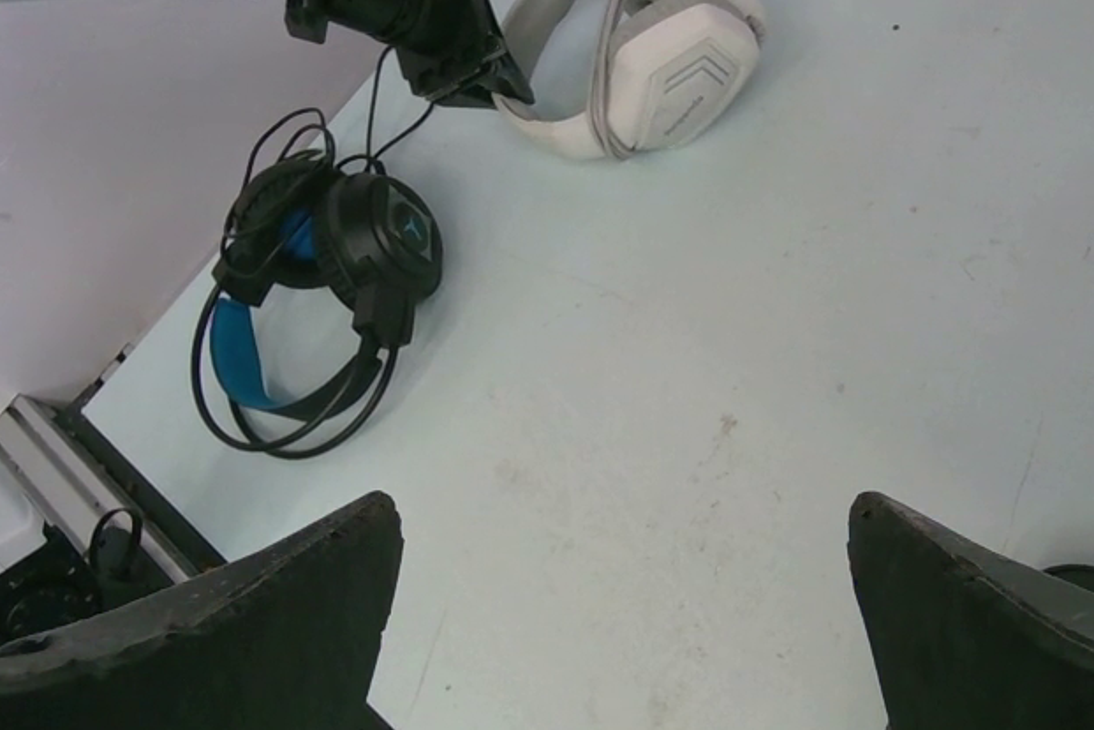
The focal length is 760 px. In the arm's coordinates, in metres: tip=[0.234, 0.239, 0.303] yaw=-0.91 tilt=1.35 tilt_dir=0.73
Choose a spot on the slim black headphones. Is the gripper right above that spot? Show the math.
Slim black headphones: pixel (330, 230)
Going straight down, the gripper lands at: (797, 683)
Error right in the picture ≈ -0.270 m
Error up in the picture ≈ 0.288 m
Picture right, in the arm's axes = (cos(yaw), sin(yaw)) = (cos(-0.91), sin(-0.91)) = (0.614, -0.790)
Picture up, in the arm's axes = (-sin(yaw), cos(yaw)) = (0.790, 0.614)
Move = error right × picture right + error up × picture up = -0.270 × (0.614, -0.790) + 0.288 × (0.790, 0.614) = (0.062, 0.390) m
Target = tip + move = (0.234, 0.239) + (0.062, 0.390) = (0.296, 0.629) m
Distance to move = √(0.062² + 0.390²) = 0.395 m
Lined up (within 0.02 m)? 0.395 ≥ 0.02, so no
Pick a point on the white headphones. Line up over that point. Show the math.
White headphones: pixel (677, 55)
Going straight down, the gripper lands at: (797, 683)
Error right in the picture ≈ -0.029 m
Error up in the picture ≈ 0.382 m
Picture right, in the arm's axes = (cos(yaw), sin(yaw)) = (cos(-0.91), sin(-0.91)) = (0.614, -0.790)
Picture up, in the arm's axes = (-sin(yaw), cos(yaw)) = (0.790, 0.614)
Move = error right × picture right + error up × picture up = -0.029 × (0.614, -0.790) + 0.382 × (0.790, 0.614) = (0.284, 0.257) m
Target = tip + move = (0.234, 0.239) + (0.284, 0.257) = (0.518, 0.496) m
Distance to move = √(0.284² + 0.257²) = 0.383 m
Already lined up (within 0.02 m)? 0.383 ≥ 0.02, so no
